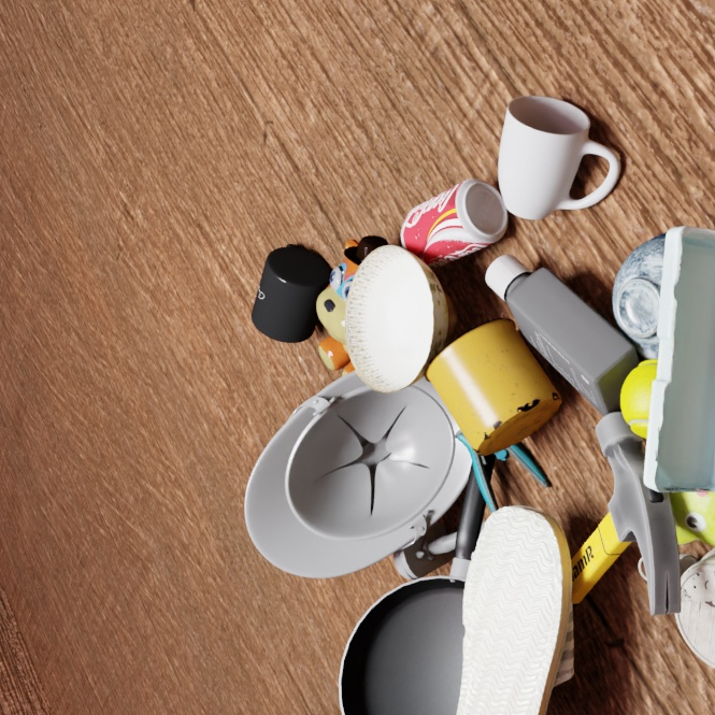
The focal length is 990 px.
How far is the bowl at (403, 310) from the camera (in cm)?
98.1
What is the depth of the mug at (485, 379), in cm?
94.3
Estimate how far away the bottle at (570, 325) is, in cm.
86.6
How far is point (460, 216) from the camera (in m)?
0.93
